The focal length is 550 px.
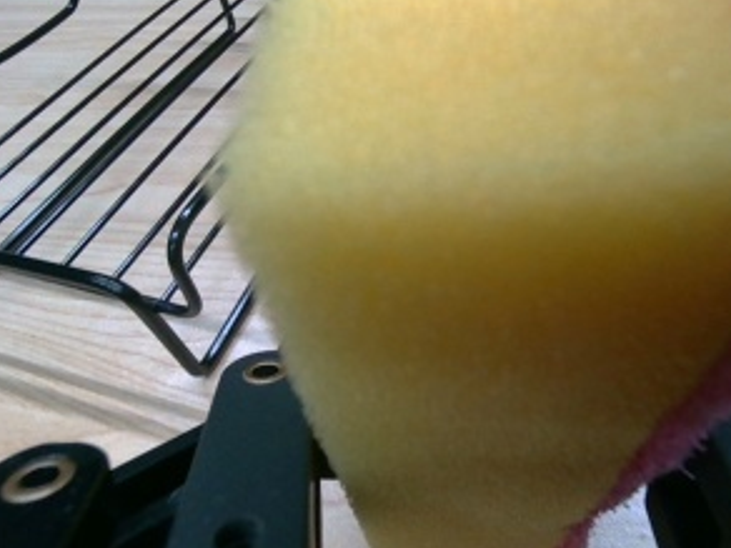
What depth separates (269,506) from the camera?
0.190 feet

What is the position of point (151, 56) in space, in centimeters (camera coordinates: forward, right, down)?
(30.6, -11.6, -11.9)

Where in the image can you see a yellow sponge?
[539, 256]

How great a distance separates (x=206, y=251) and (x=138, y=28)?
0.650 feet

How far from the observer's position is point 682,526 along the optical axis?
0.219 feet

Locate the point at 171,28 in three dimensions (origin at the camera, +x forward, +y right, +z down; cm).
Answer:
(32.2, -11.1, -14.2)

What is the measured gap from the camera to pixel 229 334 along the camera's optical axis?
0.564 ft

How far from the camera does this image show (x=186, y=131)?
0.826 ft

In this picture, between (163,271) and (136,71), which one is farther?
(136,71)

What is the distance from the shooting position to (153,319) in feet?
0.452

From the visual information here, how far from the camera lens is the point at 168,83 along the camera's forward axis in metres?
0.282

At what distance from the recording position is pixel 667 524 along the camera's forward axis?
68 millimetres

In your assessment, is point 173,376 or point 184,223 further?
point 173,376

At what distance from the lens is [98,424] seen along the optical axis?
0.531 feet

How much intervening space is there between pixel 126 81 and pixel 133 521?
278 millimetres

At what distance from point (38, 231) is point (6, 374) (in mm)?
65

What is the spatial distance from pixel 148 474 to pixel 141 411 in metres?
0.098
